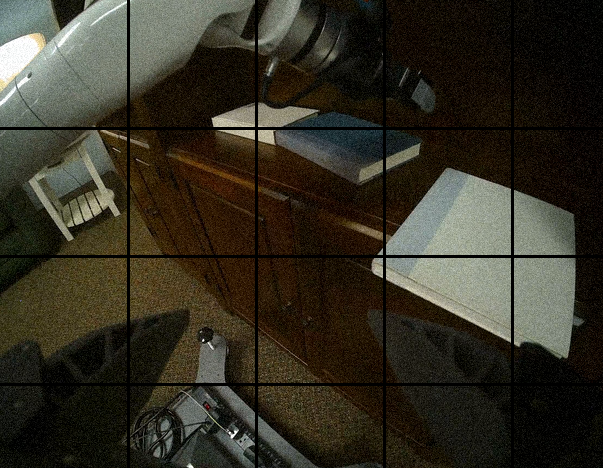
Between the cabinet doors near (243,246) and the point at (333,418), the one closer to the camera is the cabinet doors near (243,246).
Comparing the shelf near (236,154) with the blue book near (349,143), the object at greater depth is the shelf.
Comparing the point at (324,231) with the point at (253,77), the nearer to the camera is the point at (324,231).
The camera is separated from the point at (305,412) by 32.7 inches.
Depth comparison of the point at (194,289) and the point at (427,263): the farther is the point at (194,289).
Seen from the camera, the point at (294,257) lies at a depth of 20.1 inches.
